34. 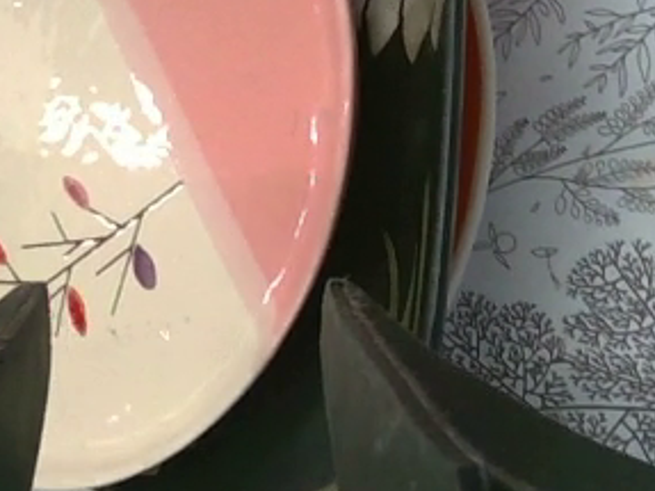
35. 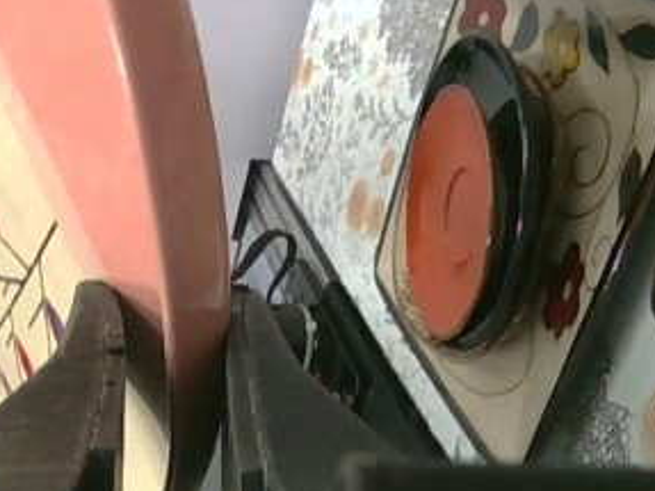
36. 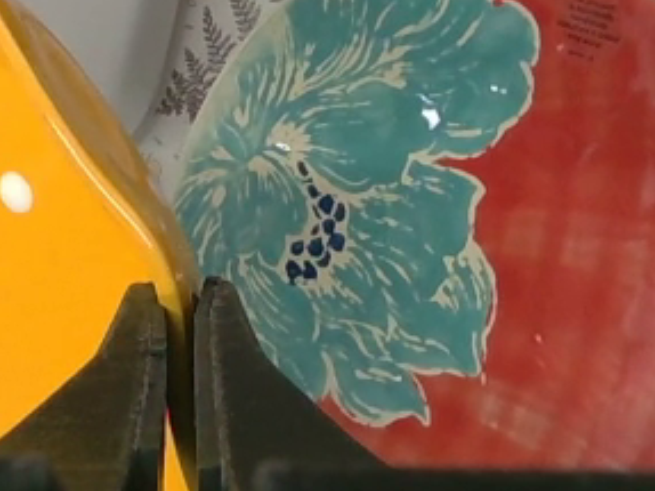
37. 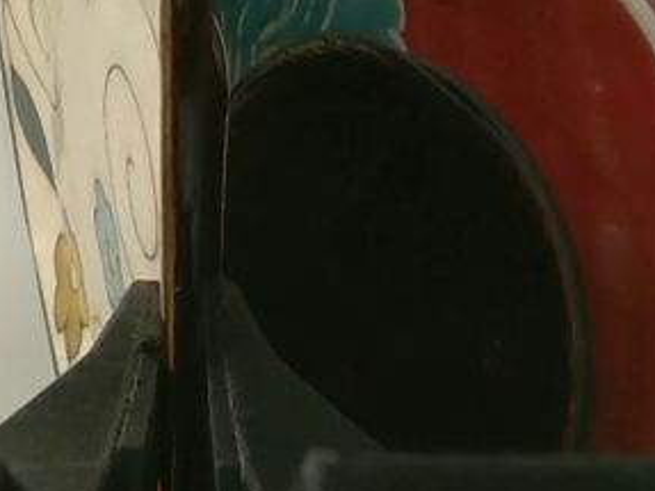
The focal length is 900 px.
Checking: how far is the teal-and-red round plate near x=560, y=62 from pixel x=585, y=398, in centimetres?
7.1 cm
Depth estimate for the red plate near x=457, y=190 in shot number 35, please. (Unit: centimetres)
44.3 cm
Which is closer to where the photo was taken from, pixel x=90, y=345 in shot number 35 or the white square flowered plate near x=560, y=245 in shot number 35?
pixel x=90, y=345 in shot number 35
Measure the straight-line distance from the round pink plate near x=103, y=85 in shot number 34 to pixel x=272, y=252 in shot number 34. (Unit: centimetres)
7.1 cm
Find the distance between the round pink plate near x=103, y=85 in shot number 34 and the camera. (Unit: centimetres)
23.5 cm
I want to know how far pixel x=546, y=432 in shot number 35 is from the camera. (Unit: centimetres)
39.7 cm
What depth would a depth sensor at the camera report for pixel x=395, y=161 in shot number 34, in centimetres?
18.9 cm
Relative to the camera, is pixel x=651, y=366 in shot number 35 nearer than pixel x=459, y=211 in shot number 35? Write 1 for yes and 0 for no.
1
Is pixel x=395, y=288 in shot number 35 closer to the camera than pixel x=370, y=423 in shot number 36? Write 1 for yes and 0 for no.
0
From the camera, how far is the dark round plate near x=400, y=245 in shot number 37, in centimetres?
21.9 cm
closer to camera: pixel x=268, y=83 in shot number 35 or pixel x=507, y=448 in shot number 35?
pixel x=507, y=448 in shot number 35
